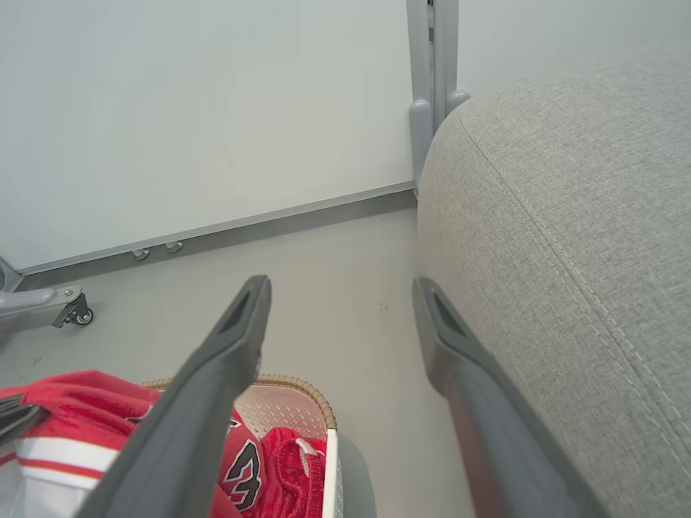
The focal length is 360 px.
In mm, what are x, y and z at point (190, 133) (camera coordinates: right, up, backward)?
(-271, 220, -605)

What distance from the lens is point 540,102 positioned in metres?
0.293

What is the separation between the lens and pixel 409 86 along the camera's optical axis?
596 mm

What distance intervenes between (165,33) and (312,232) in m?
0.436

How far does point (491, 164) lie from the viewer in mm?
279

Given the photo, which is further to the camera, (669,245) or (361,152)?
(361,152)

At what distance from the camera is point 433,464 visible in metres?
0.414

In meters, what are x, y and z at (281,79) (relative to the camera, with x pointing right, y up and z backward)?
(-0.103, 0.290, -0.565)

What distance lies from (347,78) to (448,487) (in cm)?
58.9

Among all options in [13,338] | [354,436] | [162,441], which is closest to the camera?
[162,441]

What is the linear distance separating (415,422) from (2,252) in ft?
2.972

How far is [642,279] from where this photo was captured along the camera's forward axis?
0.552 ft

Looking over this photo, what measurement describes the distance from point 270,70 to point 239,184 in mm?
219

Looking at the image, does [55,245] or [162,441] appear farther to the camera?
[55,245]

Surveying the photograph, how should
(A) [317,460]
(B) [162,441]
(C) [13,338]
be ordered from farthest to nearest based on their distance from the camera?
1. (C) [13,338]
2. (A) [317,460]
3. (B) [162,441]

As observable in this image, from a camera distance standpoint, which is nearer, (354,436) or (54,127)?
(354,436)

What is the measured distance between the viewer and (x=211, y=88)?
1.841 feet

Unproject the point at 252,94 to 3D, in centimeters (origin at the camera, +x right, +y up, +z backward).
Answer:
(-15.3, 27.2, -57.5)

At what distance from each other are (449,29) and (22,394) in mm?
649

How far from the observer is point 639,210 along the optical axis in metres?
0.189

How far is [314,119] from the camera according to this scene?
615 mm

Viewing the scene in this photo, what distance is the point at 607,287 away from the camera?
6.94 inches

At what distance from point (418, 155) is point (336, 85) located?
197mm
